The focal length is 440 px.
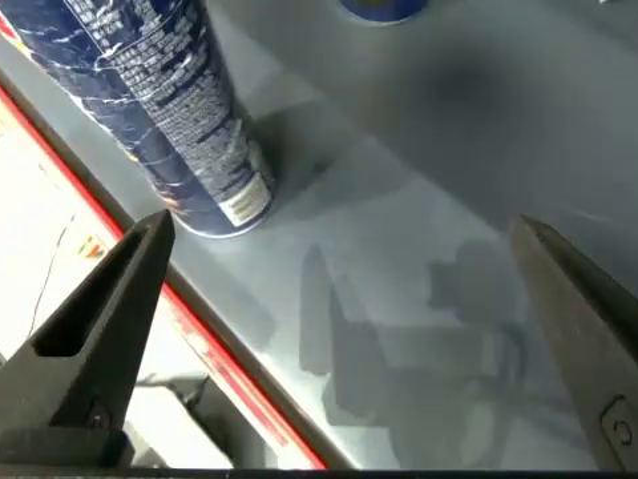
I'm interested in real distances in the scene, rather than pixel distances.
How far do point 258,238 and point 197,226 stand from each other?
0.04 meters

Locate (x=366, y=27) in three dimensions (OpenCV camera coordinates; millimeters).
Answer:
(33, -148, 301)

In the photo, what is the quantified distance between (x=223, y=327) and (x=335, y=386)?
70 mm

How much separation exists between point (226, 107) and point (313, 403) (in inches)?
5.91

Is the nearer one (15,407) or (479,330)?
(15,407)

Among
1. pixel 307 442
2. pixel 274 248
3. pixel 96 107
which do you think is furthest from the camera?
pixel 274 248

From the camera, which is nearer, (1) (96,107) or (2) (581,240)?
(1) (96,107)

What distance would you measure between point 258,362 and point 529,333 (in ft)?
0.47

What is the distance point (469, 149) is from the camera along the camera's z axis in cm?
26.1

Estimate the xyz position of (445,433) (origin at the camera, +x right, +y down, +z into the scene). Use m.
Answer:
(0.062, 0.095, 0.211)

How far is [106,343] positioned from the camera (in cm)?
8.1

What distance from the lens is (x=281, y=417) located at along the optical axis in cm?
22.3

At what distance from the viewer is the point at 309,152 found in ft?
0.89

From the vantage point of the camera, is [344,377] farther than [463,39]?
No

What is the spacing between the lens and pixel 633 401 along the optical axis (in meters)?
0.07

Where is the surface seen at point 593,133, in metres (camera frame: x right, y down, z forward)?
(0.163, -0.063, 0.256)

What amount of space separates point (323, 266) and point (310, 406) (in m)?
0.07

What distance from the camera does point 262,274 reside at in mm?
250

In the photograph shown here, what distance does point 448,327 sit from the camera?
0.747 ft

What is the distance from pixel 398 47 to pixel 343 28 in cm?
4.2

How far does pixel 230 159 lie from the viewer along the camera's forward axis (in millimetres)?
194

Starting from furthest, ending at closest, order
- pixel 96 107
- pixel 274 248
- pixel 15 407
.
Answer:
pixel 274 248, pixel 96 107, pixel 15 407

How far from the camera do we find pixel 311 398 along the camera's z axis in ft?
0.73
